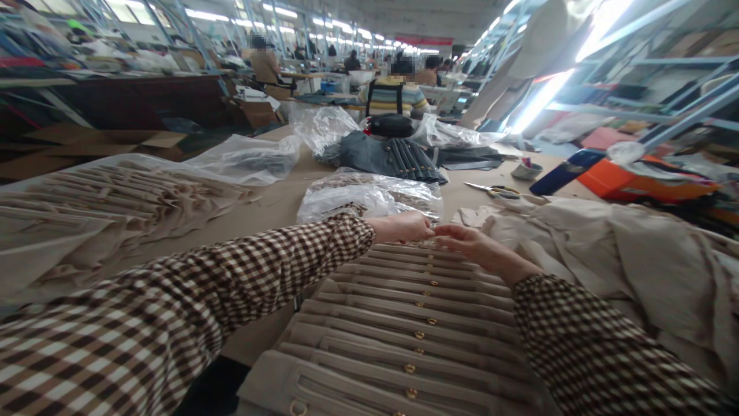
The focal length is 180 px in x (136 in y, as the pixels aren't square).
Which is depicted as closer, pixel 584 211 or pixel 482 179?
pixel 584 211

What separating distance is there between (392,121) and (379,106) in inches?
26.83

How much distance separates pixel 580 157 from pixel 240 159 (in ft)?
3.406

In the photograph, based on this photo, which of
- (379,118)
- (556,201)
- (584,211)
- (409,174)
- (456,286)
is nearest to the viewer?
(456,286)

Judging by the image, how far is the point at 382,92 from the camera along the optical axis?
1.215 m

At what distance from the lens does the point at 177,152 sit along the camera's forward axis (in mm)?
1998

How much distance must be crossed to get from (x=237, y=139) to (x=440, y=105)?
60.48 inches

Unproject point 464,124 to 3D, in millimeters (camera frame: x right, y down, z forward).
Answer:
(468, -579, 911)

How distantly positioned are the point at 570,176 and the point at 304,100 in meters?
2.016

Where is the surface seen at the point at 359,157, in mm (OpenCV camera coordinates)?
(-41, -241, 618)

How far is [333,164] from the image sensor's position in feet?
2.136

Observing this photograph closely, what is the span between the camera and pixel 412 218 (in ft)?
0.929

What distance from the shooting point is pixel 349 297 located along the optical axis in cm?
28.1

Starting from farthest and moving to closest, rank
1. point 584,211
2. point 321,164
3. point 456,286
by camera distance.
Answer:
1. point 321,164
2. point 584,211
3. point 456,286

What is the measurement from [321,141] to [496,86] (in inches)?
31.89

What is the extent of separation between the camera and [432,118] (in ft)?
2.636

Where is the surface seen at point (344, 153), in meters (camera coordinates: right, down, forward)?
(-0.091, -0.255, 0.612)

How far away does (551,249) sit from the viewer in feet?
1.066

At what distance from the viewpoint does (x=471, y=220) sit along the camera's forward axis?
47.7 centimetres

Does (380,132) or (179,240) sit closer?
(179,240)

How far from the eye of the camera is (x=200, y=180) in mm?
513

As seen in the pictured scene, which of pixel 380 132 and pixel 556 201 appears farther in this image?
pixel 380 132

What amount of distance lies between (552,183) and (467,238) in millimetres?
546
